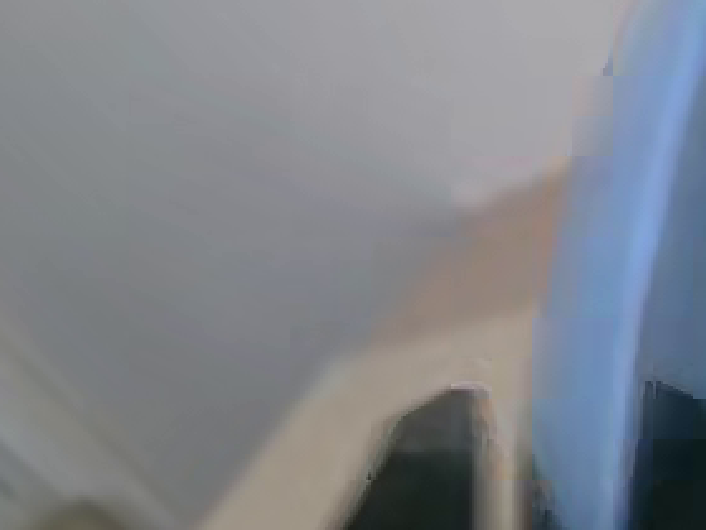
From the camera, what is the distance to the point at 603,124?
0.277ft

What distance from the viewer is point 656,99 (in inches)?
3.15

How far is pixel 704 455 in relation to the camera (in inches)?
2.85

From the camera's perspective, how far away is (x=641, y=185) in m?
0.076

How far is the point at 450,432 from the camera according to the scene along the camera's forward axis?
80mm

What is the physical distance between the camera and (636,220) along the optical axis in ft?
0.245

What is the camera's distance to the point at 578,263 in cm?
7.9
